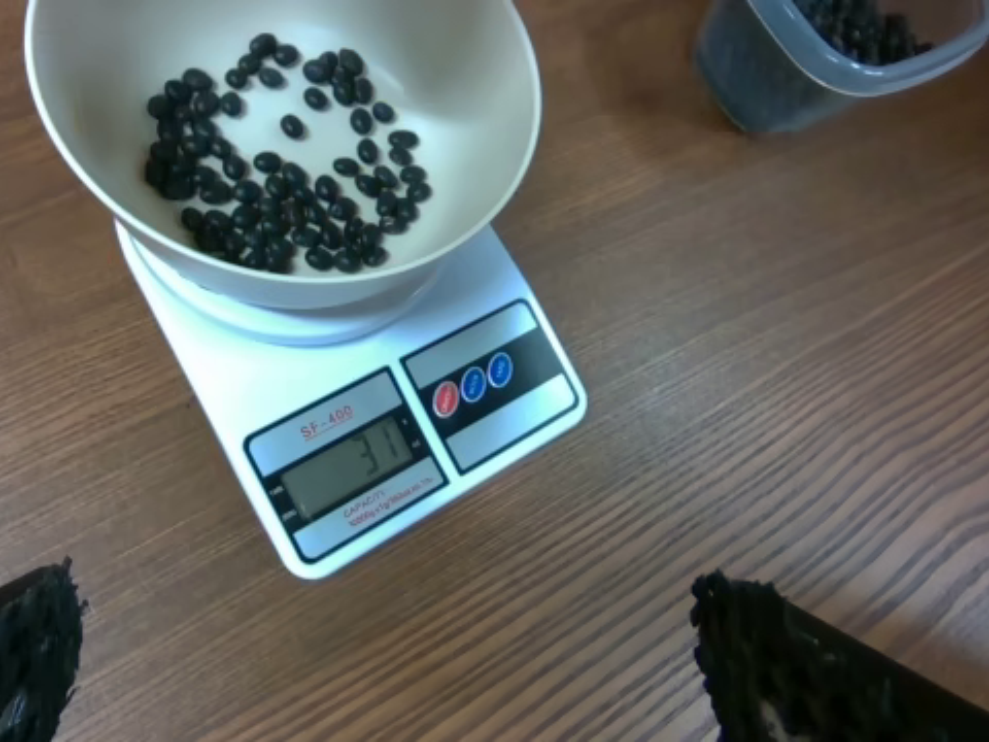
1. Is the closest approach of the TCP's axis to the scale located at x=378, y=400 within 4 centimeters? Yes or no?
No.
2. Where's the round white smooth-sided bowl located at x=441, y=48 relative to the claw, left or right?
right
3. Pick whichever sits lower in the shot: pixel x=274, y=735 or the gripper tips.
Pixel x=274, y=735.
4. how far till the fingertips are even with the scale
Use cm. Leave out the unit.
17.2
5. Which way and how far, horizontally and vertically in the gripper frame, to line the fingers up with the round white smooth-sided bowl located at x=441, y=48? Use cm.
1.5 to the right, then 7.2 up
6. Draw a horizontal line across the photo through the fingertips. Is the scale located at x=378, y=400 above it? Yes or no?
Yes.
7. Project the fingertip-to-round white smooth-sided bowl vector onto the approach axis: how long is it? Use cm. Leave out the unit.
23.7
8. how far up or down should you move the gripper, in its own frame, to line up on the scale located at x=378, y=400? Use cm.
6.0 down
